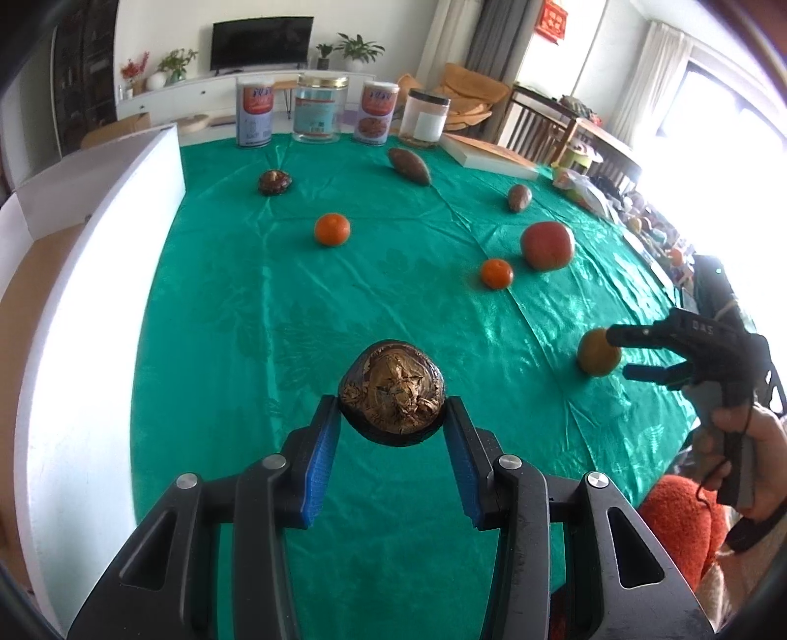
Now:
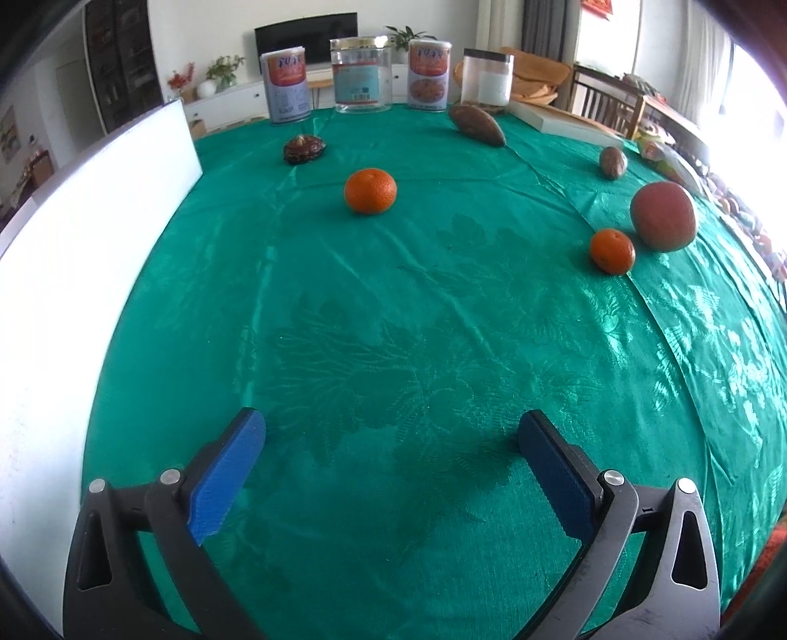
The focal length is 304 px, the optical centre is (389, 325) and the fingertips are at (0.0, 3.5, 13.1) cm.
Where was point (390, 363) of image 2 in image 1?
[353, 343]
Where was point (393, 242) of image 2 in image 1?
[348, 268]
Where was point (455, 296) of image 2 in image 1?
[388, 304]
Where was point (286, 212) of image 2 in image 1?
[270, 240]
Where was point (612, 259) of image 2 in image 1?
[494, 280]
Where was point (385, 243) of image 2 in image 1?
[343, 269]
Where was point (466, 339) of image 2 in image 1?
[395, 329]
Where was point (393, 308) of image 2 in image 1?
[352, 311]
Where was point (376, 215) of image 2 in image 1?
[336, 247]
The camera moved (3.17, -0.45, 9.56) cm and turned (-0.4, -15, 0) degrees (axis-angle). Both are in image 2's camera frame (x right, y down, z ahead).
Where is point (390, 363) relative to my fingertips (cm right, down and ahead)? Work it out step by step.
Same point in image 1: (353, 343)
Lens distortion: small
With the camera's turn undone = (353, 343) rotated by (0.4, 15, 0) degrees = (433, 341)
Disparity in x = 433 - 390 = 43 px
Pixels from centre = 433 - 389 = 44 px
Depth = (focal length * move right - pixels from centre * move ahead) / disparity = (304 * 3.17 - 44 * 9.56) / 43 = (963.68 - 420.64) / 43 = 543.04 / 43 = 12.6 cm
Right of the camera = (x - centre x) * depth / focal length = (390 - 389) * 12.6 / 304 = 0.0 cm
Down from the camera = (y - centre y) * depth / focal length = (363 - 325) * 12.6 / 304 = 1.6 cm
From the fingertips = (right, down, depth) - fingertips = (0.0, 1.6, 12.6) - (0.0, 3.5, 13.1) = (0.0, -1.9, -0.5) cm
Would the fingertips close on that exact spot? no
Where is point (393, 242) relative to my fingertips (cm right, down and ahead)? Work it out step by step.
Same point in image 1: (348, 268)
Lens distortion: small
With the camera's turn undone = (348, 268) rotated by (0.4, 15, 0) degrees = (428, 266)
Disparity in x = 428 - 393 = 35 px
Pixels from centre = 428 - 389 = 39 px
Depth = (focal length * move right - pixels from centre * move ahead) / disparity = (304 * 3.17 - 39 * 9.56) / 35 = (963.68 - 372.84) / 35 = 590.84 / 35 = 16.9 cm
Right of the camera ~ 0.2 cm
Down from the camera ~ -4.8 cm
From the fingertips = (right, down, depth) - fingertips = (0.2, -4.8, 16.9) - (0.0, 3.5, 13.1) = (0.2, -8.3, 3.8) cm
Would the fingertips close on that exact spot? no
